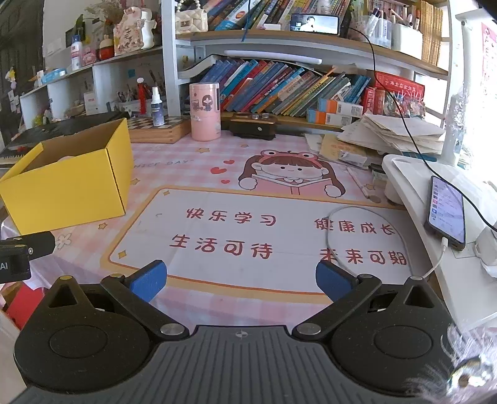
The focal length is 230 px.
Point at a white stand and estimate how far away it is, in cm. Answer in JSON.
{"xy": [414, 194], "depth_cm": 29.6}
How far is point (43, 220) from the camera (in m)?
0.293
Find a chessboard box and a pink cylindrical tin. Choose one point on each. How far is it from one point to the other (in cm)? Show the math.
Chessboard box: at (158, 130), depth ≈ 61.0 cm
Pink cylindrical tin: at (205, 112), depth ≈ 58.7 cm
Gap across the image ≈ 14.4 cm
Depth gap = 61.0 − 58.7 = 2.3 cm
Straight-line distance = √(gap across the image² + depth gap²) = √(14.4² + 2.3²) = 14.6 cm
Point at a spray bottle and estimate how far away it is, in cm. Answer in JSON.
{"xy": [157, 107], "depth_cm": 59.2}
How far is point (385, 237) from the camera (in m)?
0.306
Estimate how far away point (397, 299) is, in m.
0.061
